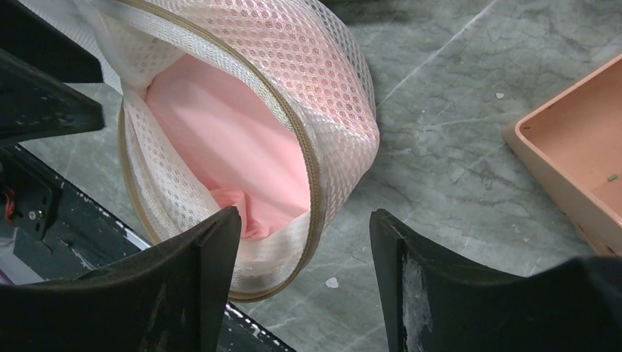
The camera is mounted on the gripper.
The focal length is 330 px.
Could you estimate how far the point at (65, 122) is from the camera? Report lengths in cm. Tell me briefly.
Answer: The point at (65, 122) sits about 15.2 cm away.
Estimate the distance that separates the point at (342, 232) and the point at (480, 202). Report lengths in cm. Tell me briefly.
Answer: Estimated: 10.0 cm.
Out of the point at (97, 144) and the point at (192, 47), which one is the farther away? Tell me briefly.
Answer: That would be the point at (97, 144).
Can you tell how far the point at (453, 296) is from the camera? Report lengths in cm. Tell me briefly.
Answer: Depth: 6.0 cm.
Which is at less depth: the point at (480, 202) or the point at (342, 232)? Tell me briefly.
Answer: The point at (480, 202) sits closer.
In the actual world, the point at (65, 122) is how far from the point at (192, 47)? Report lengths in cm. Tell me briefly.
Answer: Close to 7.1 cm.
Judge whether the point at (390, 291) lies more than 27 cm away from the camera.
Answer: no
